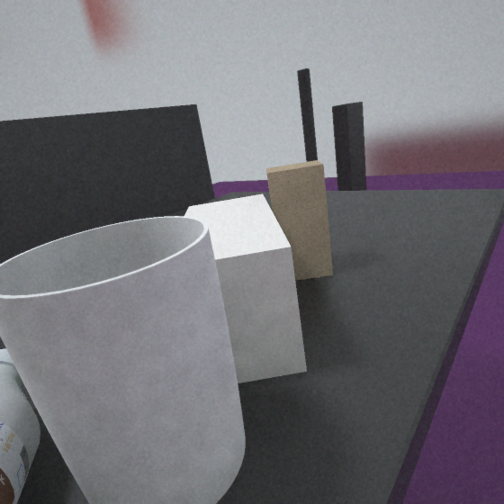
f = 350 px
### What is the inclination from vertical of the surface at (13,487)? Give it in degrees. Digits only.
9

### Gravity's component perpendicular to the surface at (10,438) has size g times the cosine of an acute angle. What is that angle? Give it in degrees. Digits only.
74

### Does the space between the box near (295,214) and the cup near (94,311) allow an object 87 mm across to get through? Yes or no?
yes

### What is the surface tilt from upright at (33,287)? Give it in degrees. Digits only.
0

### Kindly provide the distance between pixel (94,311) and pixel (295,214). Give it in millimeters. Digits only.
246

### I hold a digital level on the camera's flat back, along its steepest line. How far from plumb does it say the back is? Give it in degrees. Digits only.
20

